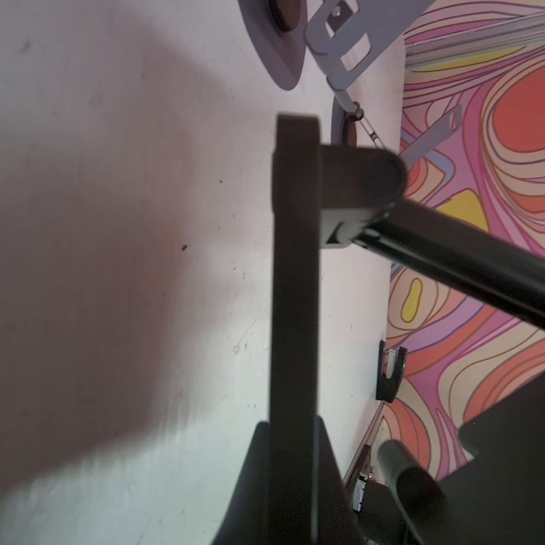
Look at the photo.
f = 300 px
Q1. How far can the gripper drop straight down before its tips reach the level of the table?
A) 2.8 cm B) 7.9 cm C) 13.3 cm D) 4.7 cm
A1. D) 4.7 cm

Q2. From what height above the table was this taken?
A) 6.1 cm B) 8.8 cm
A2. B) 8.8 cm

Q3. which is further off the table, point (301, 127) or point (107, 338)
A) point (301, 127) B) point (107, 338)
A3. A) point (301, 127)

